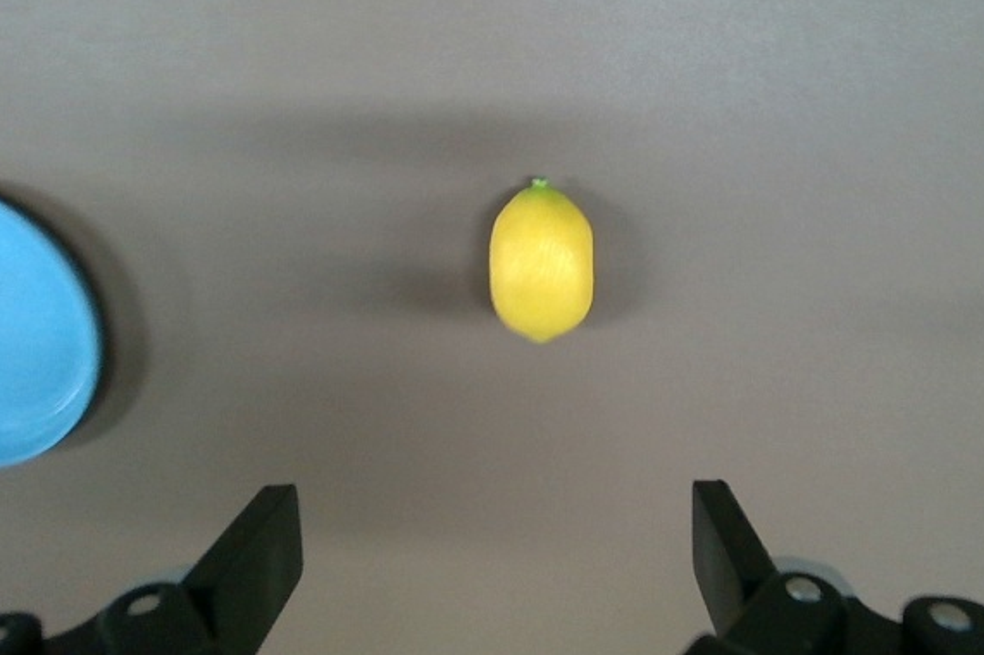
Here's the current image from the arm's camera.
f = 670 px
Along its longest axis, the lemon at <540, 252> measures 0.093m.
